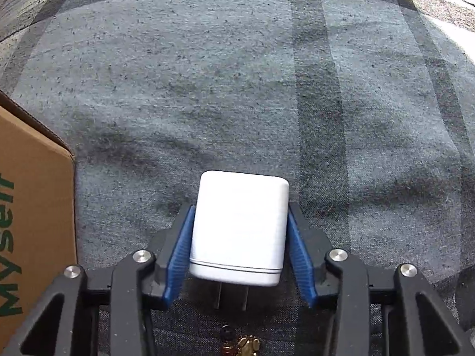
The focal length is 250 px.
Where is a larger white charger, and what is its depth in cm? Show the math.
Pixel: (239, 231)
Edges: (194, 223), (285, 233)
Size in pixels = sqrt((285 - 194)^2 + (233 - 223)^2) = 92 px
Actual size ≈ 4.0 cm
Depth = focal length * actual size / size in pixels = 250 * 4.0 / 92 = 10.9 cm
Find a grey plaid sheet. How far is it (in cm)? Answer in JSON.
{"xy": [287, 30], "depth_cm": 16.4}
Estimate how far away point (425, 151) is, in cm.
12.3
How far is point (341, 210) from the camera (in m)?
0.120
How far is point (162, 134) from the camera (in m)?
0.139
